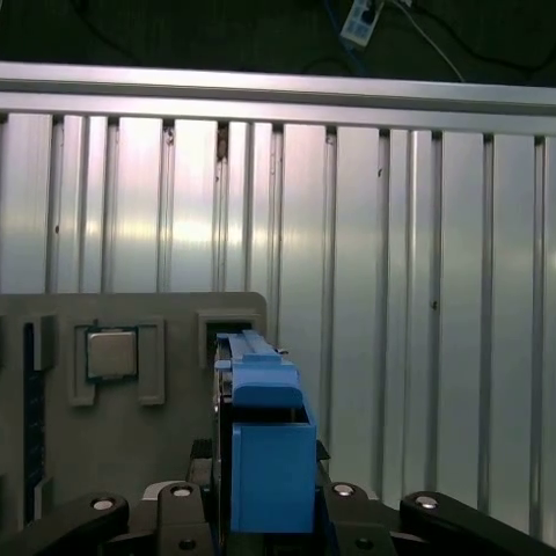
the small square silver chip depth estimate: 31.2 centimeters
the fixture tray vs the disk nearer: the disk
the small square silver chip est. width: 3.2 centimeters
